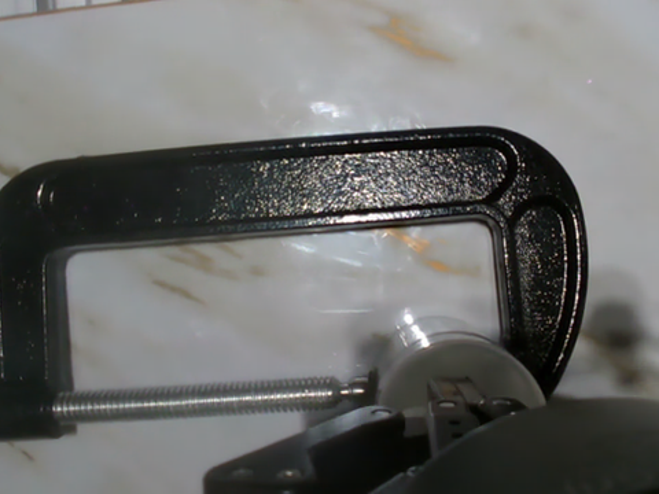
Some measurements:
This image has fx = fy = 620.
Query: How far back from the lens is pixel (581, 350)?
Result: 309 mm
Query: For this image, determine the depth of pixel (345, 364).
Result: 315 mm
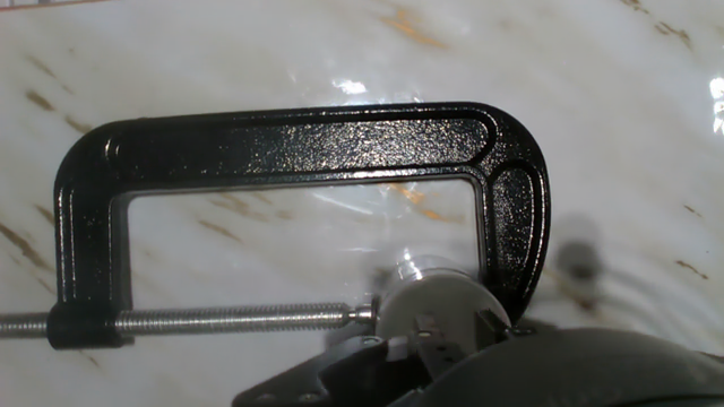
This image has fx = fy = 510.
Query: How far back from the lens is pixel (217, 22)?
Result: 322 mm
Query: For this image, determine the depth of pixel (377, 251).
Result: 321 mm
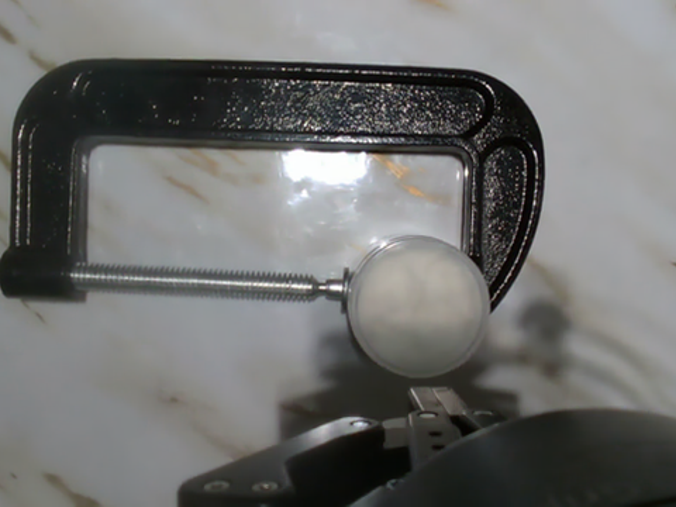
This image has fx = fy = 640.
Query: How far back from the lens is pixel (561, 155)?
Result: 371 mm
Query: For this image, determine the depth of pixel (306, 92).
Result: 357 mm
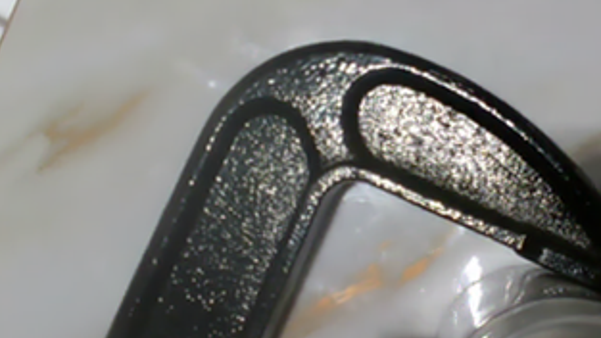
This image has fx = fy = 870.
Query: How far back from the lens is pixel (200, 208)?
Result: 274 mm
Query: For this image, determine the depth of pixel (187, 219).
Result: 275 mm
